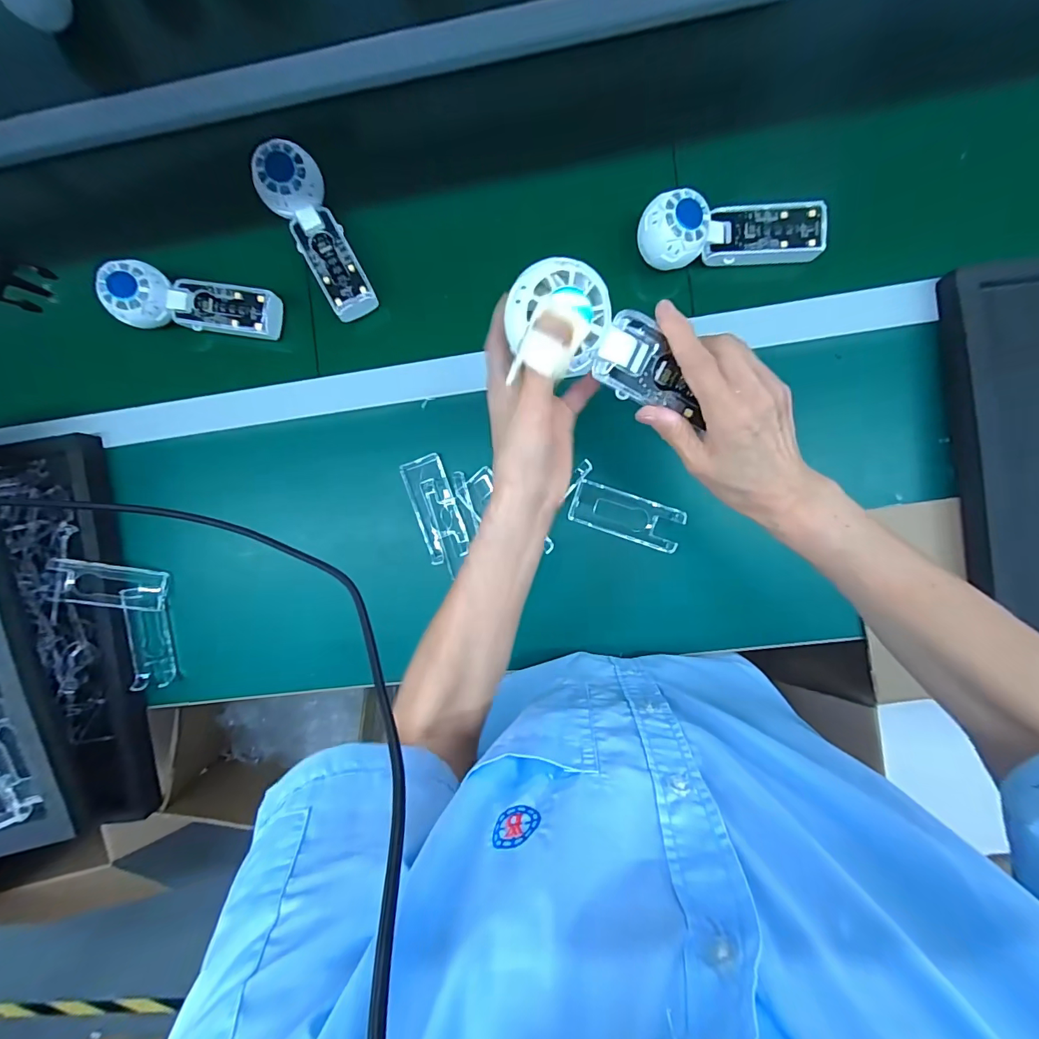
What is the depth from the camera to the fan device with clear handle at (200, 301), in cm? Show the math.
Edge pixels: (94, 284), (282, 328)
Real size across the line of sight ≈ 19.7 cm
Size in the image = √((282 - 94)² + (328 - 284)²) = 193 px
Focal length ≈ 440 px
Distance = focal length × real size / size in the image = 440 × 19.7 / 193 = 44.9 cm
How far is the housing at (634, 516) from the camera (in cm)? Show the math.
Edge pixels: (569, 503), (678, 540)
Real size across the line of sight ≈ 11.6 cm
Size in the image = √((678 - 569)² + (540 - 503)²) = 115 px
Distance = focal length × real size / size in the image = 440 × 11.6 / 115 = 44.4 cm
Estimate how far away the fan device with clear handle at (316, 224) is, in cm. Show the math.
Edge pixels: (268, 140), (357, 320)
Real size across the line of sight ≈ 20.0 cm
Size in the image = √((357 - 268)² + (320 - 140)²) = 201 px
Distance = focal length × real size / size in the image = 440 × 20.0 / 201 = 43.8 cm
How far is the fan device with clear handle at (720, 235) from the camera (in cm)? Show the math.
Edge pixels: (636, 231), (826, 220)
Real size across the line of sight ≈ 17.8 cm
Size in the image = √((826 - 636)² + (231 - 220)²) = 190 px
Distance = focal length × real size / size in the image = 440 × 17.8 / 190 = 41.2 cm
